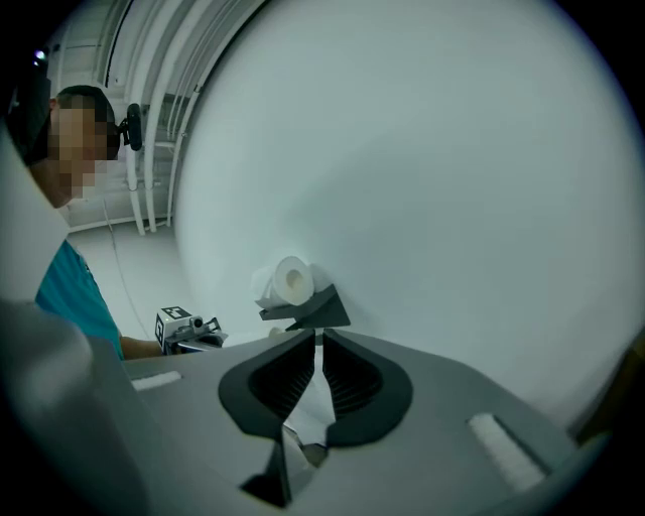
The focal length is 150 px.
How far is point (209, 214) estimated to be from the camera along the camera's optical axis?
0.64m

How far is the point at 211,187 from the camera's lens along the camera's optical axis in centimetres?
58.8

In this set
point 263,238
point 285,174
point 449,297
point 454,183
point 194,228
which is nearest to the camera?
point 454,183

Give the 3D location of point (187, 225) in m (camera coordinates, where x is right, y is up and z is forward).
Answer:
(-1.076, 0.239, 0.981)

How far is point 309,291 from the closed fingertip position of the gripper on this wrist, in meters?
0.20

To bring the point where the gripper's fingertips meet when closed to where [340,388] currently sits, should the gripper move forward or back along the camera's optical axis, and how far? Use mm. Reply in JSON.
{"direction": "back", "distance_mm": 28}

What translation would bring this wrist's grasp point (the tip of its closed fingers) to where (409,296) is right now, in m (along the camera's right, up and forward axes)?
(0.151, -0.016, 0.118)

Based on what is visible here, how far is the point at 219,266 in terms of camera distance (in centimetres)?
65.7

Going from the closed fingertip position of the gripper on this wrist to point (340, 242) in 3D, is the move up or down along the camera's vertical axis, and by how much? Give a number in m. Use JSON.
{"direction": "up", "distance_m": 0.076}

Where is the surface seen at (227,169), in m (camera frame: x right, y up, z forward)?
(-0.356, 0.321, 0.476)

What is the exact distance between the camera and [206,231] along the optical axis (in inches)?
27.54

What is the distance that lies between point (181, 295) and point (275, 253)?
2047mm

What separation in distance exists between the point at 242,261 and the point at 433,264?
1.785ft

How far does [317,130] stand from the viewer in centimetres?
25.8

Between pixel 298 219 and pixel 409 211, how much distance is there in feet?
0.72

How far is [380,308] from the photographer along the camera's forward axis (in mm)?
256

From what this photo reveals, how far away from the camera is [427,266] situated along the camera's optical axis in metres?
0.20

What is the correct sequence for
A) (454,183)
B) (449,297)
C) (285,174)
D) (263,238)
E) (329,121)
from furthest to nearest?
1. (263,238)
2. (285,174)
3. (329,121)
4. (449,297)
5. (454,183)

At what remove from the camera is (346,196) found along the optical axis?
25.7cm

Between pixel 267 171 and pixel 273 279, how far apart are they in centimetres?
28.3

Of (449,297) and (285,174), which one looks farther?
(285,174)

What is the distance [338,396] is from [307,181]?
328 millimetres

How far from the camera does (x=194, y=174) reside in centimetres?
75.5

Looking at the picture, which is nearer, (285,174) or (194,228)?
(285,174)

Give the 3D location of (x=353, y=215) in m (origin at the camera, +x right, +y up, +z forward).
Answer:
(0.055, 0.069, 0.257)

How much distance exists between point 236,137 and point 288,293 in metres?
0.57

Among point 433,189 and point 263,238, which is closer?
point 433,189
